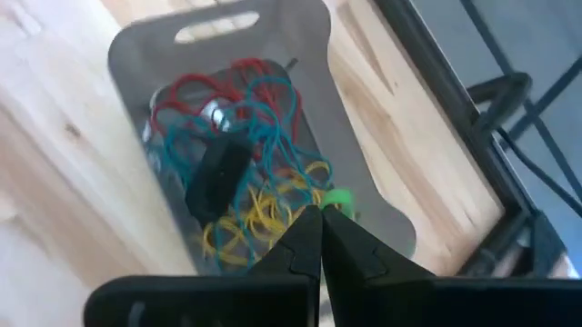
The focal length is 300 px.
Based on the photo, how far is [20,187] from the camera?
0.653 ft

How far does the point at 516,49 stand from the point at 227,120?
6.625 feet

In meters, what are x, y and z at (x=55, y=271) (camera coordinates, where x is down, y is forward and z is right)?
(0.073, 0.201, -0.163)

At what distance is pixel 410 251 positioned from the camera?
0.969ft

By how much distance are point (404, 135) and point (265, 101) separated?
0.491 ft

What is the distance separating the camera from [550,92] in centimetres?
170.9

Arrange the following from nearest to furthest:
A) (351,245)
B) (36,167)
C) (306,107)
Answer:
(351,245), (36,167), (306,107)

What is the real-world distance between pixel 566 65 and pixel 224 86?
236.8cm

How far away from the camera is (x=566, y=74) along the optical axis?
5.807 feet

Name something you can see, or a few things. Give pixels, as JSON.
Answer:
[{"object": "green band", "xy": [339, 198]}]

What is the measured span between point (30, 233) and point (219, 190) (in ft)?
0.423

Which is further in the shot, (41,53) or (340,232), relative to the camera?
(41,53)

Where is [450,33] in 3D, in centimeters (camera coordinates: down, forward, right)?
(-67.4, 149.8, 81.1)

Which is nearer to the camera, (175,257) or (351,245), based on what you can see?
(351,245)

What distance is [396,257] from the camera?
0.220 feet

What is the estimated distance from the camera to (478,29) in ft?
5.135

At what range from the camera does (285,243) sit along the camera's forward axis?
74 mm

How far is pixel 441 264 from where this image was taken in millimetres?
307
